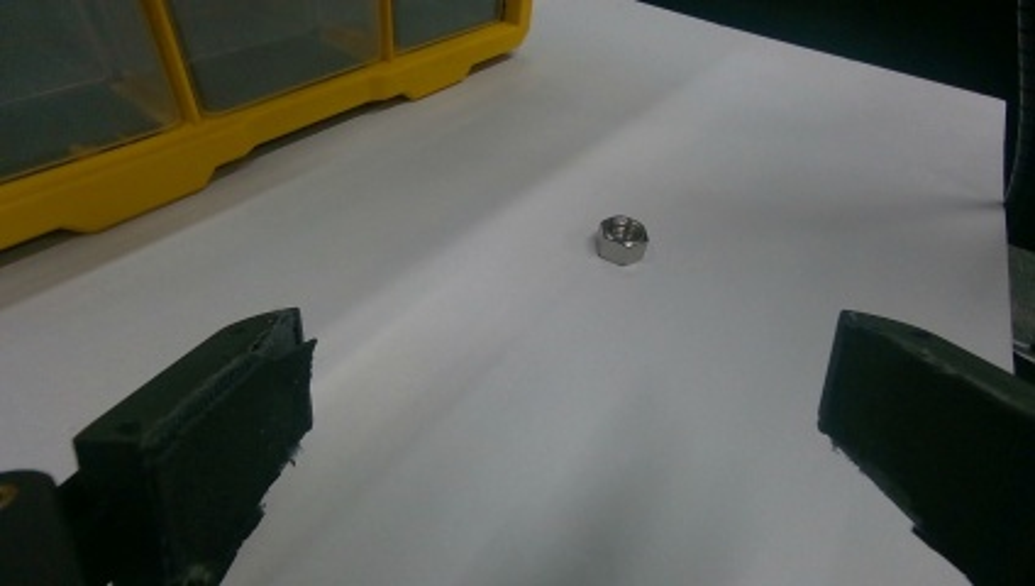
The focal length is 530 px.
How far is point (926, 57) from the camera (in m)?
0.504
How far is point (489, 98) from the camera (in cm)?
35.0
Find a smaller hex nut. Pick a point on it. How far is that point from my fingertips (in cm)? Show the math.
Where the fingertips would meet: at (562, 328), depth ≈ 11.4 cm
Smaller hex nut: at (621, 235), depth ≈ 24.5 cm
Forward = object depth - fingertip depth = 24.5 - 11.4 = 13.1 cm
Right of the fingertips ≈ 3.8 cm
Down from the fingertips ≈ -3.4 cm
Total distance = sqrt(forward^2 + right^2 + down^2) = sqrt(13.1^2 + 3.8^2 + (-3.4)^2) = 14.1 cm
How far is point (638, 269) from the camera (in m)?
0.244
